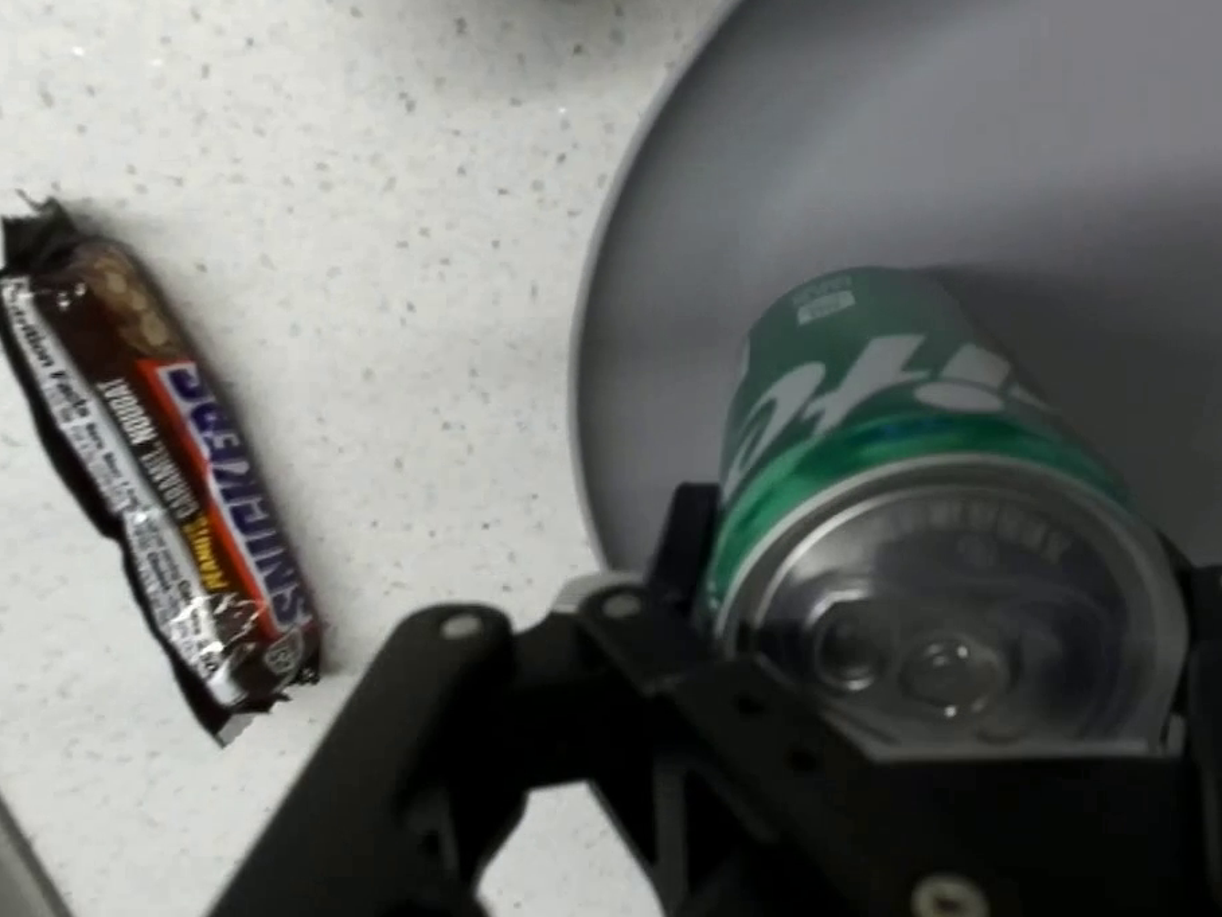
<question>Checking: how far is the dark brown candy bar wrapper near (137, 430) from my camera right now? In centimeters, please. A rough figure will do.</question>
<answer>About 22cm from the camera.</answer>
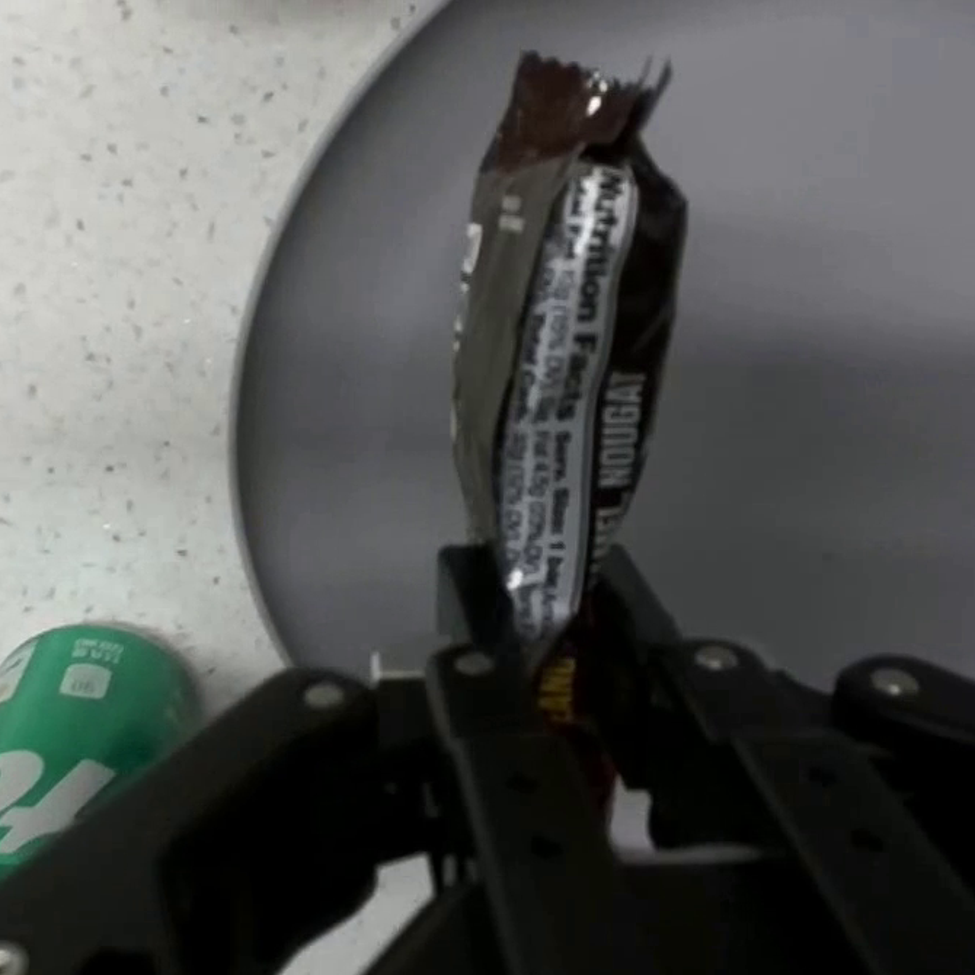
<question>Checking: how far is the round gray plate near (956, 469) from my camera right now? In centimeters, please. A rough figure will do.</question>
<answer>About 28cm from the camera.</answer>
